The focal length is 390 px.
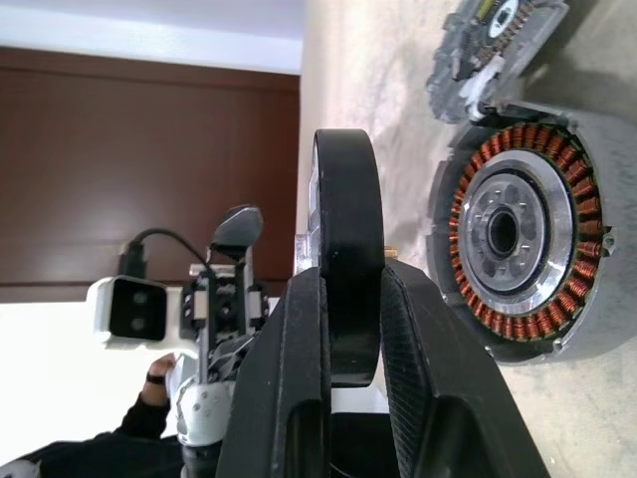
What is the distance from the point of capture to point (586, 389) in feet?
0.434

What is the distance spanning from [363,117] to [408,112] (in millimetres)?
117

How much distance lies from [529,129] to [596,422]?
0.100 meters

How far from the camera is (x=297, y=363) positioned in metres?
0.063

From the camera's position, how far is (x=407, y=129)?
0.297 metres

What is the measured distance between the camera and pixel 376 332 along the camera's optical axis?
97mm

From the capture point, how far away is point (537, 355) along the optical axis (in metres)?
0.132

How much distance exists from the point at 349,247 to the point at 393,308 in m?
0.019

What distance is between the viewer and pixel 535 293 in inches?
5.05

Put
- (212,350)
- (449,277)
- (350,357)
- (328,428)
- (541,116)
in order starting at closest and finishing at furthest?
(328,428)
(350,357)
(541,116)
(449,277)
(212,350)

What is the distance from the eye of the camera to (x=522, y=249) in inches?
5.28

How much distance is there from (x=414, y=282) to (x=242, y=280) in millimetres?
220

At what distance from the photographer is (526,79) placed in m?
0.158

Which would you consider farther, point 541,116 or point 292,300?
point 541,116

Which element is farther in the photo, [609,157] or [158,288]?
[158,288]

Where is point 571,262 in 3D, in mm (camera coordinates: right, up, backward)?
(77, -7, -115)

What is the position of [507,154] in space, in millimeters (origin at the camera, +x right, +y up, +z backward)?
(70, 31, -140)

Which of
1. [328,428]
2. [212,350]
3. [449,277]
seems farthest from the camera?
[212,350]

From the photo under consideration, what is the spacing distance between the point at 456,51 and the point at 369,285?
13.6 cm

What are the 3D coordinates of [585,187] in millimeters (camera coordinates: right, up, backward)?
(77, 15, -110)

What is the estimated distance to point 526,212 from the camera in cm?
13.2

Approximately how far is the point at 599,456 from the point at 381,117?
287mm

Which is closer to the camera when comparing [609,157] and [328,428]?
[328,428]
